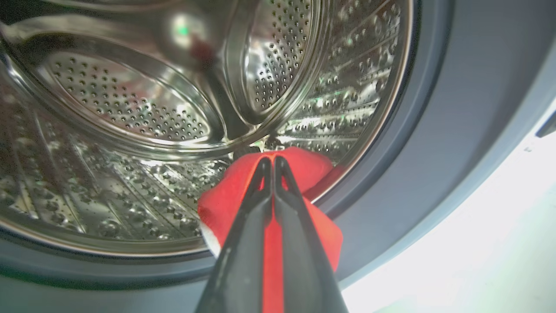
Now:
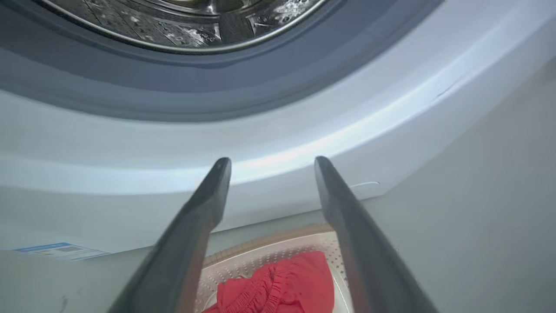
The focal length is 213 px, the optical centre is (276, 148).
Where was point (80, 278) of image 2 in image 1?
out of view
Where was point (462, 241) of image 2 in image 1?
out of view
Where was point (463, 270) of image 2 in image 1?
out of view
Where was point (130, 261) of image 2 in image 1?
out of view
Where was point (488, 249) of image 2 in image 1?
out of view
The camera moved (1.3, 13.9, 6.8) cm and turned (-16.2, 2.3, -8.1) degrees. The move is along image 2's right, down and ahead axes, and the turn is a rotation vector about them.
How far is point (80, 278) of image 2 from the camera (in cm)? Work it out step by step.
Match in image 1: out of view, so can't triangulate
Depth by eye ≈ 35.9 cm
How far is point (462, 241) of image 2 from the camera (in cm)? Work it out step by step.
Match in image 1: out of view, so can't triangulate
Depth by eye ≈ 42.2 cm
